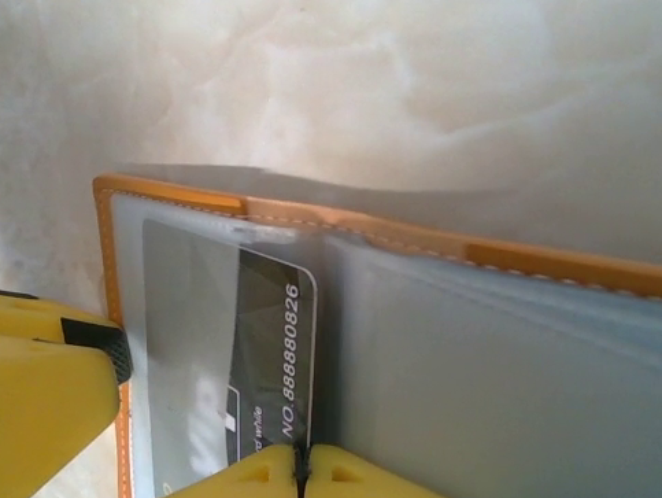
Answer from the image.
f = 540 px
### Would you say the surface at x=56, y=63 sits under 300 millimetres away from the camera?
Yep.

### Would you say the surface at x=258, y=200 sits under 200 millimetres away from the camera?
Yep.

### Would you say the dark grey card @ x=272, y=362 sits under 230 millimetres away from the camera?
Yep.

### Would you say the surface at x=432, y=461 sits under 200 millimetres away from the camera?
Yep.

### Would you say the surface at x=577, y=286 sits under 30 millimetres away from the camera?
Nope.

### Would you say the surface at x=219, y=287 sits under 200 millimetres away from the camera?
Yep.

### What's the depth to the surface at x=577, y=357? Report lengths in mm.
69

